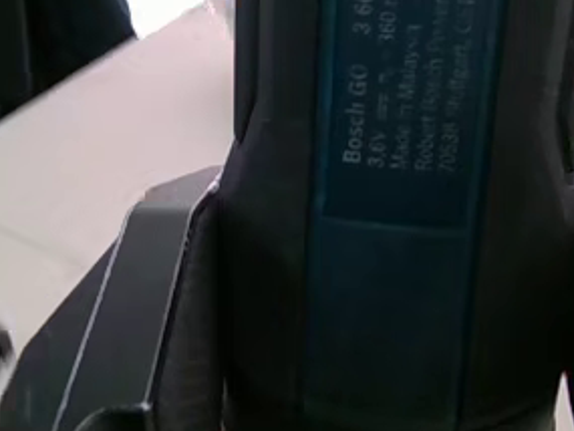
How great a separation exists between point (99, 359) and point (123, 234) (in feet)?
0.05

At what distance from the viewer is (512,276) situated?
7.3 cm

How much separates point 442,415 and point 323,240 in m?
0.02

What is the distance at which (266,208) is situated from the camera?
0.246 feet

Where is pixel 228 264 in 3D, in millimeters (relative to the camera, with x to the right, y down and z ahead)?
(-6, 5, 80)

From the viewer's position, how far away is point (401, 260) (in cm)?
7.2

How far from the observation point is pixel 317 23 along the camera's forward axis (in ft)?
0.22

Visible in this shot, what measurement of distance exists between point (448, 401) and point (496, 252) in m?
0.02

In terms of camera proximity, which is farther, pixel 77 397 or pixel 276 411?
pixel 276 411

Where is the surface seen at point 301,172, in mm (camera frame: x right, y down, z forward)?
(1, -4, 72)

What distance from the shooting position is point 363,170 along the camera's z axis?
7.0cm

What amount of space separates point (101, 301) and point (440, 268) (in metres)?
0.03

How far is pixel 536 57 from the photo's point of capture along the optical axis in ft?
0.21

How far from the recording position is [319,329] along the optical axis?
0.251 feet

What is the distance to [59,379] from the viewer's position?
6.2cm

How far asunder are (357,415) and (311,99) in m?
0.03

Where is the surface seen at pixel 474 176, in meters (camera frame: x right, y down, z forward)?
(0.016, -0.003, 0.068)

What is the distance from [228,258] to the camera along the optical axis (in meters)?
0.08

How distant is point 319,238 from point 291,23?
20mm
